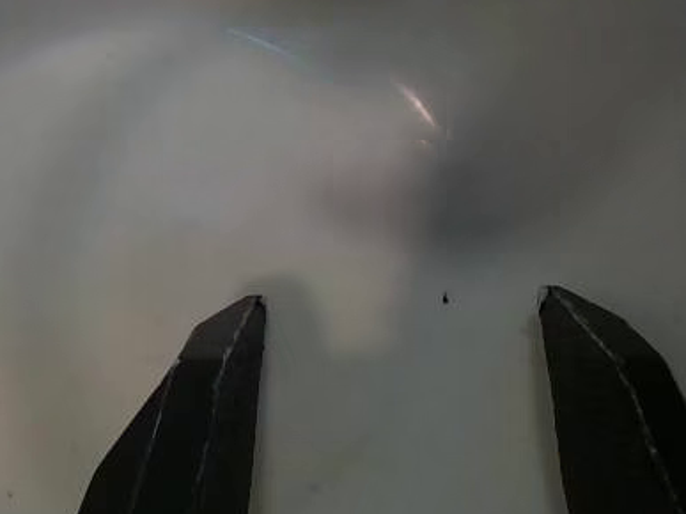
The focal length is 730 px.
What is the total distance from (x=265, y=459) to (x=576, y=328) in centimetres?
5.1

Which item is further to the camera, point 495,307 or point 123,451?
point 495,307

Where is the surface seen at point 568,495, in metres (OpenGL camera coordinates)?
(0.029, -0.030, -0.094)

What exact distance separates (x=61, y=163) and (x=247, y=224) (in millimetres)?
33

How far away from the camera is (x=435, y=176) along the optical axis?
0.12m

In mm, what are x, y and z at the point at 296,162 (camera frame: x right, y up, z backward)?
(-8, 16, -123)

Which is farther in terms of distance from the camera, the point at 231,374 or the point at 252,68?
the point at 252,68

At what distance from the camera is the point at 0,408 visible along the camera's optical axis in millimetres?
113

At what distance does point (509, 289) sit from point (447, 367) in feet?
0.05

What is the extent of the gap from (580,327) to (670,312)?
13mm

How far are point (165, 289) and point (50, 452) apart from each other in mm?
30

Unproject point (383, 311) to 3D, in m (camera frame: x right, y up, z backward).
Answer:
(0.007, -0.009, -0.118)

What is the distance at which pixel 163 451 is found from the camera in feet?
0.25

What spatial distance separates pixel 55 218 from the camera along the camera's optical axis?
0.12 m

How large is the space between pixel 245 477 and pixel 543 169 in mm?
62

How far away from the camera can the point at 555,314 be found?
9.7 centimetres

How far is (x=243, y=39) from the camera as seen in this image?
0.12 meters

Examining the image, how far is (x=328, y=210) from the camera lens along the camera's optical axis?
122mm

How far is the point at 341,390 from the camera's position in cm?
11.6

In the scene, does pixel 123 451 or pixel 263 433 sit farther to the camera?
pixel 263 433

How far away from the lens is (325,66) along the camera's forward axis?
0.12 meters
